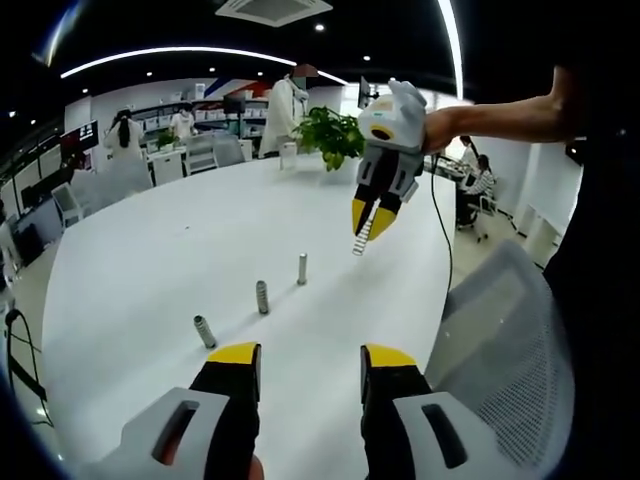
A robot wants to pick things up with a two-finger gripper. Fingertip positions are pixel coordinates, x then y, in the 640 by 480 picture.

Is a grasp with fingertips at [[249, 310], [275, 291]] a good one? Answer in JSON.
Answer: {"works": true}

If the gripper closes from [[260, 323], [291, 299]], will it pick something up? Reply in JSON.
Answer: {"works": false, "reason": "misses"}

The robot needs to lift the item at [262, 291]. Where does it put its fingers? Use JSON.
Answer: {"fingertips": [[255, 309], [269, 290]]}

